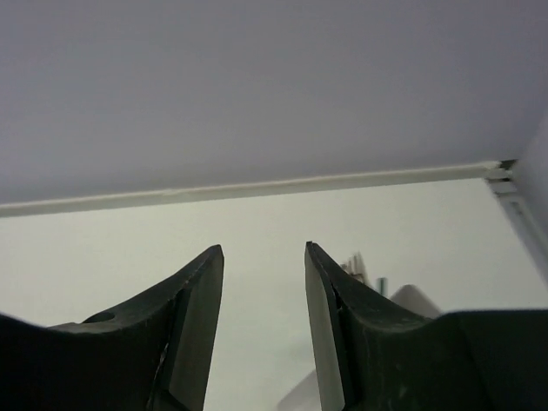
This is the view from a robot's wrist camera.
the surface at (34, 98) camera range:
46 centimetres
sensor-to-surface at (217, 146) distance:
52 centimetres
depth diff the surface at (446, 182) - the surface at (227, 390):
17 centimetres
